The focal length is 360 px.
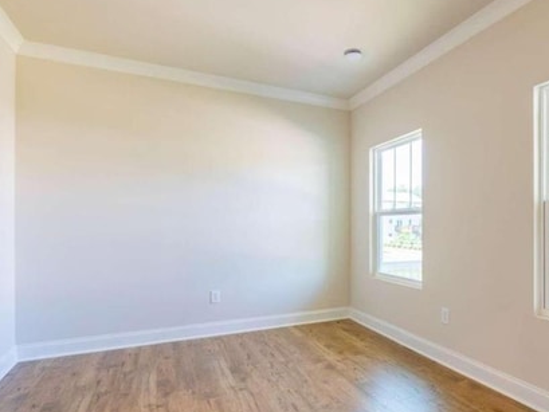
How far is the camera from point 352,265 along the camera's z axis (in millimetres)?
4385

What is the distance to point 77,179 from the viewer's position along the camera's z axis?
3557 mm

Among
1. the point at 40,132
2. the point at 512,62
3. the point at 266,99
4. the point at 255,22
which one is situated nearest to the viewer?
the point at 512,62

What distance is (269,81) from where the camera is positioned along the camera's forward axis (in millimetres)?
4006

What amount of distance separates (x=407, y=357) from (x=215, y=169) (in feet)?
8.65

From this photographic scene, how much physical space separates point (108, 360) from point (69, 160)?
1.80 m

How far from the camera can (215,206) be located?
396 centimetres

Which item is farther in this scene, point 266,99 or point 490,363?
point 266,99

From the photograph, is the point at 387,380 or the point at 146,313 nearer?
the point at 387,380

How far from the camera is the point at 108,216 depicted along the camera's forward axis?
362cm

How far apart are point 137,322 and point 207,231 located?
1.09 m

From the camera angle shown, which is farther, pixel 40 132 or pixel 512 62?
pixel 40 132

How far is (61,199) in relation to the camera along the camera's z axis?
3.51 meters

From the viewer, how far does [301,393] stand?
243cm

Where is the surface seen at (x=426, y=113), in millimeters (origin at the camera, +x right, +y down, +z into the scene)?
(1372, -830, 3141)

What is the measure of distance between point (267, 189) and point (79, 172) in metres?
1.78

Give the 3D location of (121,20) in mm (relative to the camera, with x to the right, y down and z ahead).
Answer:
(-1128, -1394, 2997)

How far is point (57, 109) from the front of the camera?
354 centimetres

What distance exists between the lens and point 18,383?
289 centimetres

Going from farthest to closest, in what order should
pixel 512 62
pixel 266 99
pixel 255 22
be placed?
pixel 266 99 > pixel 255 22 > pixel 512 62

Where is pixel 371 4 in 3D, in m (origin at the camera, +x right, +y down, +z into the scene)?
(0.69, -1.41, 2.54)

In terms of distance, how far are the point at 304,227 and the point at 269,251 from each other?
509 millimetres

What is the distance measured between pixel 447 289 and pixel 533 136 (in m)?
1.34
